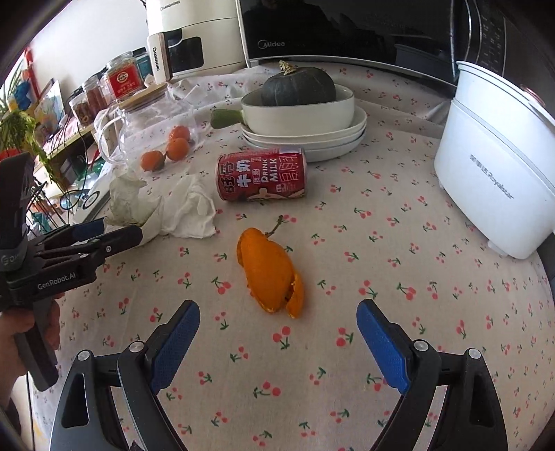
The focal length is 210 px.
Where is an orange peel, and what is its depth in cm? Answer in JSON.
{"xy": [270, 270], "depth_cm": 14.5}
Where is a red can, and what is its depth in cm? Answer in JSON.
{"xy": [262, 175], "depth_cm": 18.6}
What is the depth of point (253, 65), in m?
0.257
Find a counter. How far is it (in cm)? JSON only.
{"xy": [399, 243], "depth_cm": 17.3}
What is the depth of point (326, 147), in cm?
21.7
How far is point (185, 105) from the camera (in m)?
0.300
